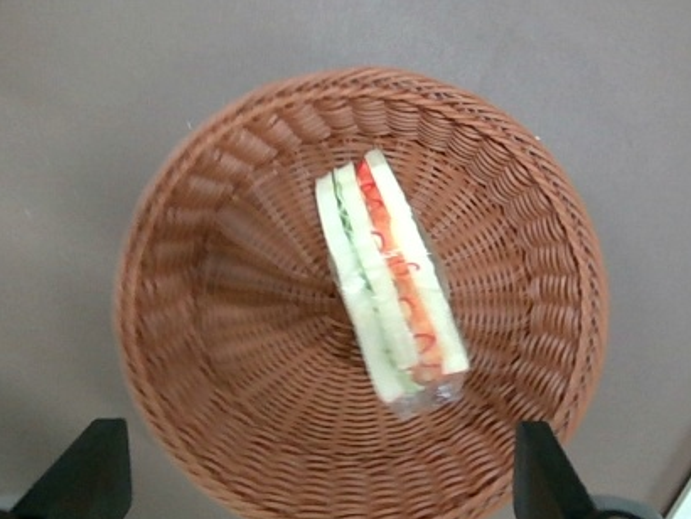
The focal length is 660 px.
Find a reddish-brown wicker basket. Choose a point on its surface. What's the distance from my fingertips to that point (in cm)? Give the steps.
Where the fingertips would meet: at (326, 430), depth ≈ 16.3 cm
Reddish-brown wicker basket: at (241, 354), depth ≈ 43.6 cm
Forward = object depth − fingertip depth = 43.6 − 16.3 = 27.3 cm
Right of the fingertips ≈ -7.7 cm
Down from the fingertips ≈ 3.7 cm
Straight-line distance = √(forward² + right² + down²) = √(27.3² + (-7.7)² + 3.7²) = 28.6 cm
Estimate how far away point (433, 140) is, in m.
0.409
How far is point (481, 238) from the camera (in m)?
0.423
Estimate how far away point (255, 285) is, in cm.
43.0
